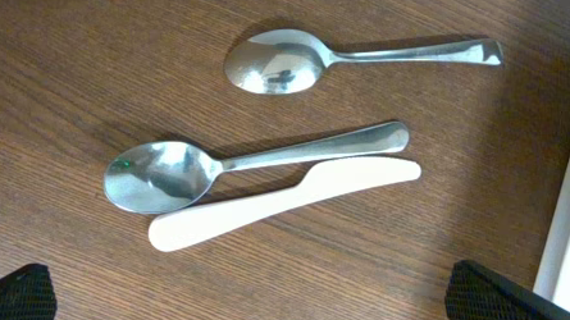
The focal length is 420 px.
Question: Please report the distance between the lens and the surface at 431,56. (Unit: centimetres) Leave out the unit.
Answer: 28.6

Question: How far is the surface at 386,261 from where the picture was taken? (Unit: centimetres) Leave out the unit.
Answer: 27.3

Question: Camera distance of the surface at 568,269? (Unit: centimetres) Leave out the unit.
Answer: 23.6

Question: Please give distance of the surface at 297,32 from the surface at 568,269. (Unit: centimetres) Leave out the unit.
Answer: 20.3

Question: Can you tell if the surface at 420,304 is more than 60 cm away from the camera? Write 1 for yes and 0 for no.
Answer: 0

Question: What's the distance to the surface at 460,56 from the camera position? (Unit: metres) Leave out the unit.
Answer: 0.290

